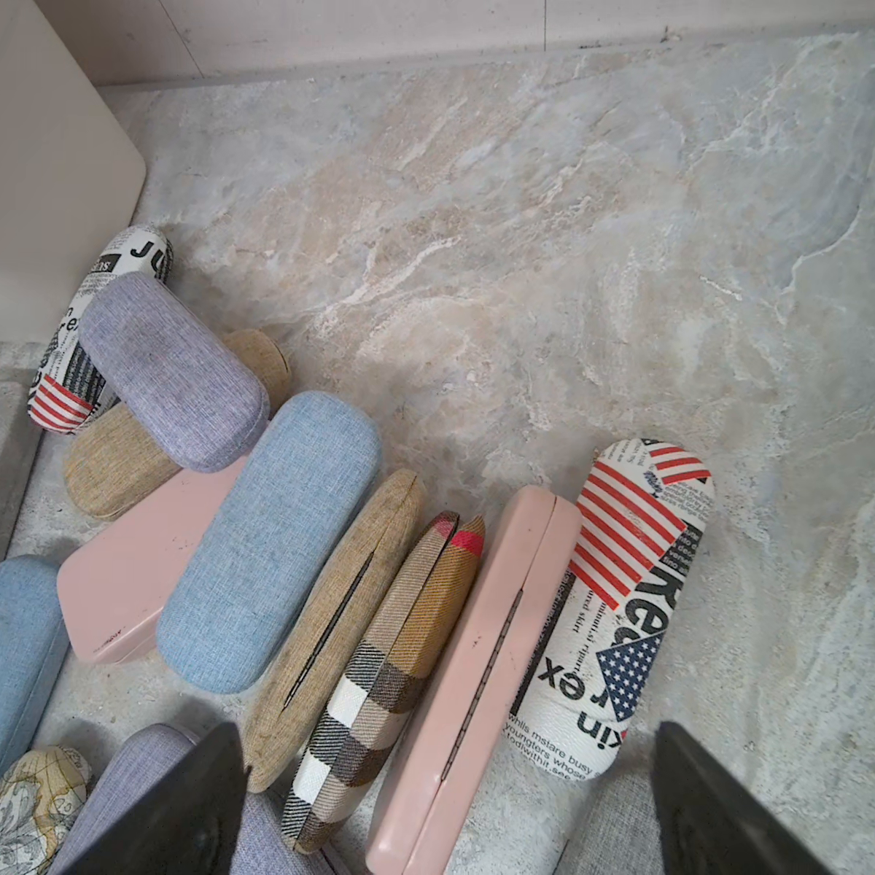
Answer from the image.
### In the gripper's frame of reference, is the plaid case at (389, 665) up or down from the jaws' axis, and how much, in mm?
Move the gripper 86mm down.

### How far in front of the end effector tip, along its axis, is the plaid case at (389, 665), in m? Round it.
0.10m in the pointing direction.

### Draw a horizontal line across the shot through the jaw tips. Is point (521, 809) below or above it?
In the shot, point (521, 809) is below the jaw tips.

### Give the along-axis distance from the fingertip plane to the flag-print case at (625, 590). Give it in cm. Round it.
Approx. 12cm.

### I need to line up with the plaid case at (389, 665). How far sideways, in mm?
Best guess: 24mm left.

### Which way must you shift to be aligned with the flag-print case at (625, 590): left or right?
From what I can see, right.

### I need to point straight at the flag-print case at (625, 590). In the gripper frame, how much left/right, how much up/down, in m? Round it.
Go 0.09m right and 0.06m down.

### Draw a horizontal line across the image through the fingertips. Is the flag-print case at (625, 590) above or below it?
The flag-print case at (625, 590) appears above the fingertips in the image.

